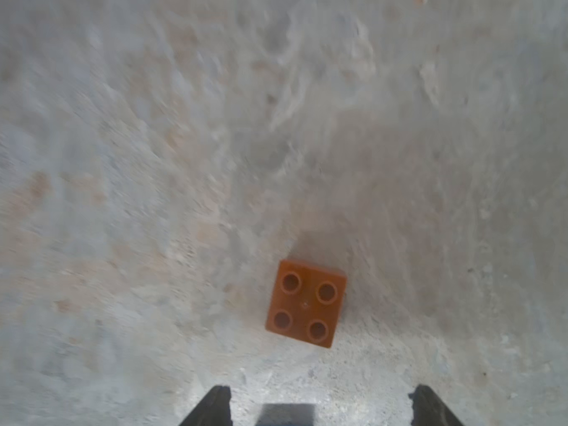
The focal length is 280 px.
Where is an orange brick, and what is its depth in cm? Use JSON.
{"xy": [305, 302], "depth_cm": 13.0}
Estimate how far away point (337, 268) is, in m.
0.149
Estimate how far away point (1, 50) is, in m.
0.161
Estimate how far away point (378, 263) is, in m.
0.147
